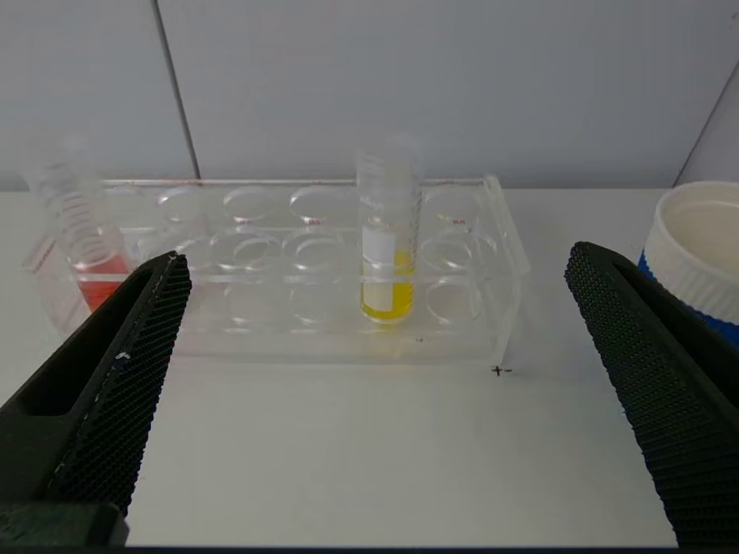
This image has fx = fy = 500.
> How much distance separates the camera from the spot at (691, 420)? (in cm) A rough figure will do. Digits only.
8
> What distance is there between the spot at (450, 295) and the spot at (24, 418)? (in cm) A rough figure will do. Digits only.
24
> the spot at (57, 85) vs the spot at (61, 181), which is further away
spot at (57, 85)
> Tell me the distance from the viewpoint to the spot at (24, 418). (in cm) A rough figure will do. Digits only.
7
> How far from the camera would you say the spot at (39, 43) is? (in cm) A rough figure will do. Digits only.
33
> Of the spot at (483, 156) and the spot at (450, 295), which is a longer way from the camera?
spot at (483, 156)
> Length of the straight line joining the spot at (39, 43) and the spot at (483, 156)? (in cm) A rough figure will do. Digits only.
33
